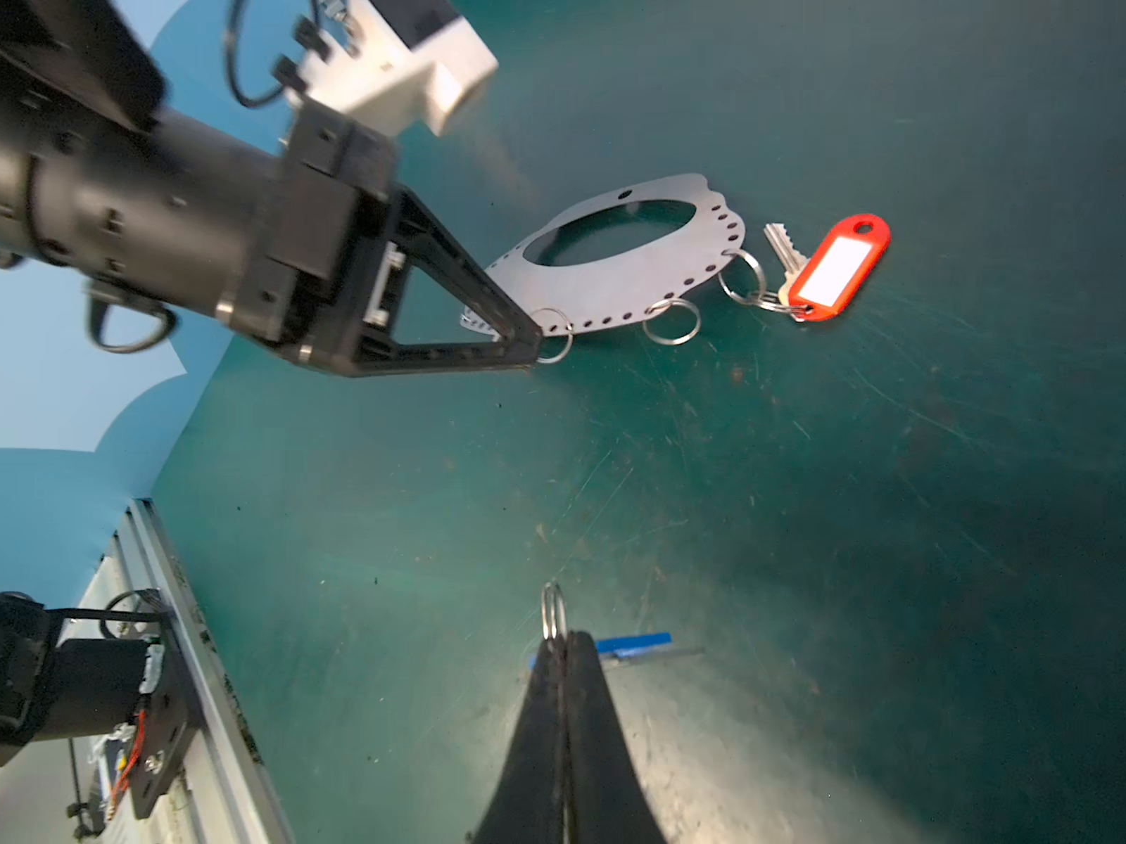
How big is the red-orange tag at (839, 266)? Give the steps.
True size ≈ 4.9 cm
Opposite edges: (801, 320), (875, 216)
Size in the image = √((875 − 801)² + (320 − 216)²) = 128 px
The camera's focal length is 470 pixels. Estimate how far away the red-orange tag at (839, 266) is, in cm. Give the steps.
Depth = focal length × true size / size in the image = 470 × 4.9 / 128 = 18.0 cm
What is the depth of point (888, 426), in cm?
16.3
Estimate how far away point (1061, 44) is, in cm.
17.5
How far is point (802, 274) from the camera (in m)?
0.195
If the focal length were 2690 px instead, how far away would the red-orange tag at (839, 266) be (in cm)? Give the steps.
Depth = focal length × true size / size in the image = 2690 × 4.9 / 128 = 103.0 cm
